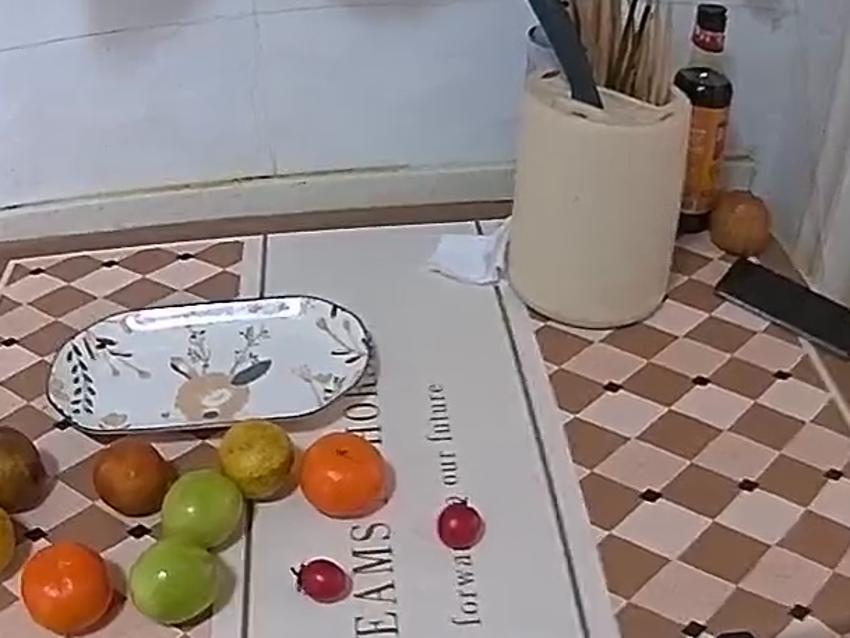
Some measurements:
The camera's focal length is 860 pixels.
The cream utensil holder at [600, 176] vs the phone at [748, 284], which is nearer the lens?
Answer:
the cream utensil holder
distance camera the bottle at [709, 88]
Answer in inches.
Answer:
29.1 inches
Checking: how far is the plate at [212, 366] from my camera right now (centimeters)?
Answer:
74.5 centimeters
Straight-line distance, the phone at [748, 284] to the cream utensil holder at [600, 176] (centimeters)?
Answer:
23.7 centimeters
